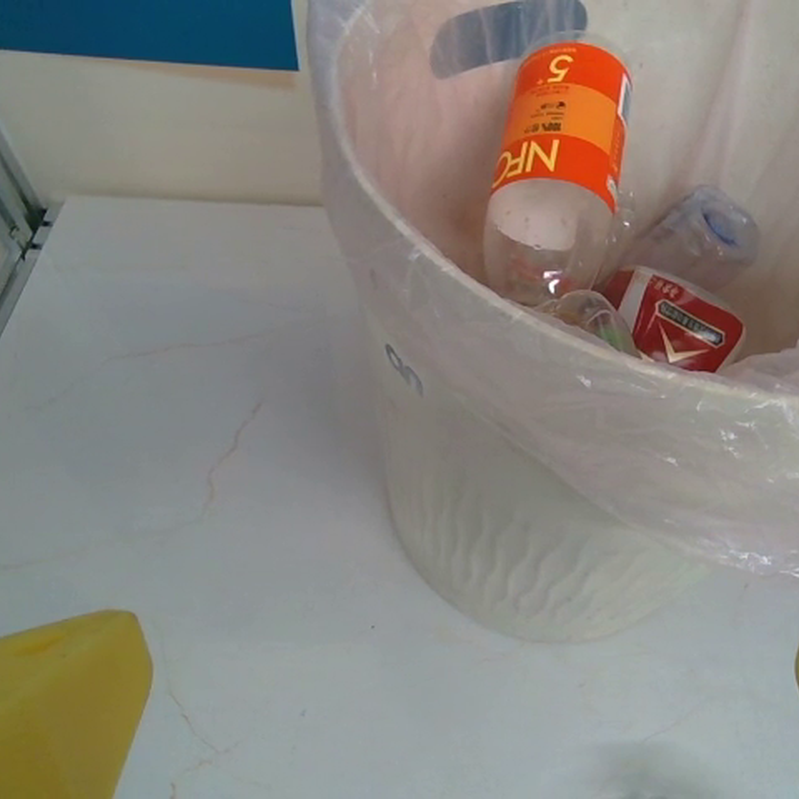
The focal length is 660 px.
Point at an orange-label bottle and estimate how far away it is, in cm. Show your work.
Position in the image: (566, 129)
Opposite edges: (510, 111), (627, 131)
Span in pixels = √((627 - 510)² + (131 - 111)²) = 119 px
True span ≈ 5.5 cm
Depth = focal length · true span / span in pixels = 660 · 5.5 / 119 = 30.5 cm
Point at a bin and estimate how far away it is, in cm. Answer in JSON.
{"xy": [570, 481], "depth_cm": 18.3}
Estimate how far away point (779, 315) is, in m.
0.368
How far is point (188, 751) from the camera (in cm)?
35.5
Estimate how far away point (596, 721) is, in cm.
38.3
